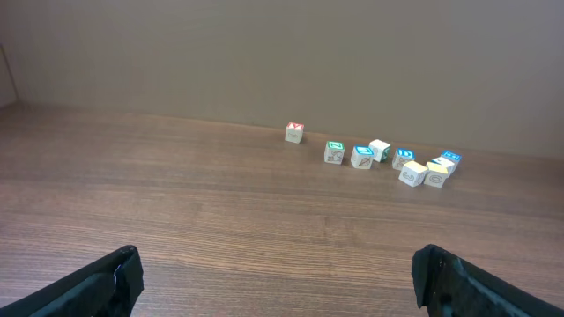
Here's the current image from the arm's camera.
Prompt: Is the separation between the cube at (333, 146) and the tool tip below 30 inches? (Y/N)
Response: Y.

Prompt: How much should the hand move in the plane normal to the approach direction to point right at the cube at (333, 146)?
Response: 3.5 inches to the right, 5.2 inches down.

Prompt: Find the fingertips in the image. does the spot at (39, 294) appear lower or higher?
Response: Lower.

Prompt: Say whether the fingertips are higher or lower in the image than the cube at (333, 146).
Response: Lower.

